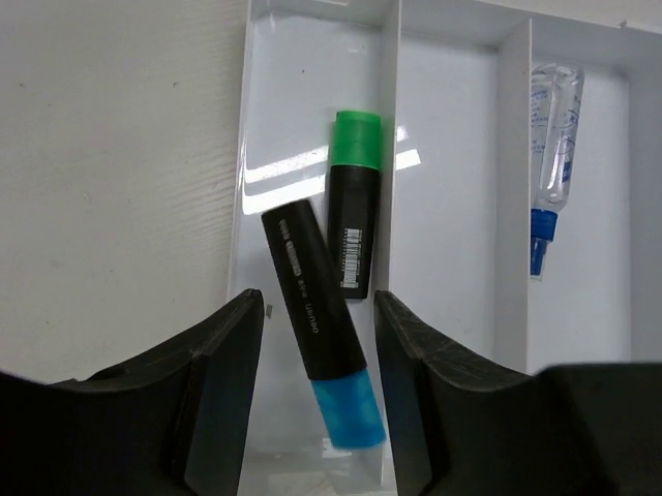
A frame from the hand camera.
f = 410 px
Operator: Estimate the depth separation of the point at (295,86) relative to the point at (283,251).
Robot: 7.6 centimeters.
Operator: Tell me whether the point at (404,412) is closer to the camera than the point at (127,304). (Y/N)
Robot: Y.
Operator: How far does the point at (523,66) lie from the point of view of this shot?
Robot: 23.6 centimeters.
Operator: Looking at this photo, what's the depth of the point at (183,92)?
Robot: 22.4 centimeters.
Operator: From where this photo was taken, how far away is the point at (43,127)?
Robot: 20.9 centimeters.
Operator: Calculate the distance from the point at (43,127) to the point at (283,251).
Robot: 15.6 centimeters.
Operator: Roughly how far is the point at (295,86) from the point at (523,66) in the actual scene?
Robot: 13.5 centimeters.
